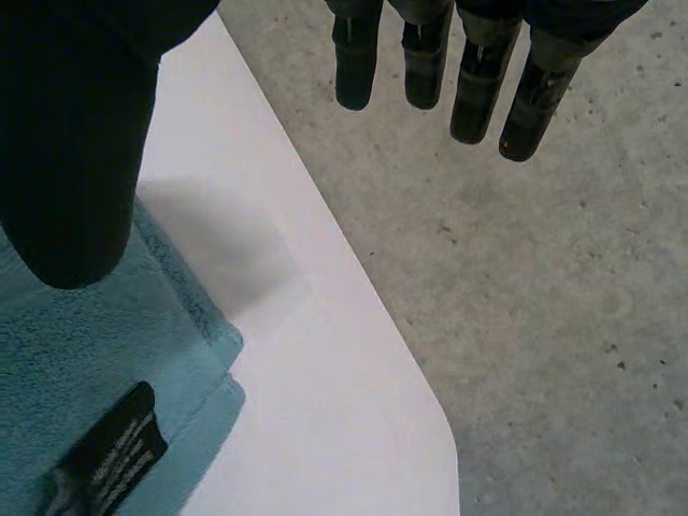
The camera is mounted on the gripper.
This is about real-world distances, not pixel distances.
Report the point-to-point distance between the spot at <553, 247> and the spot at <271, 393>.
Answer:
370 millimetres
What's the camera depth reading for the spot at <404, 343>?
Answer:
523 millimetres
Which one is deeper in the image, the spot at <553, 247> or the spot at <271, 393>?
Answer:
the spot at <553, 247>
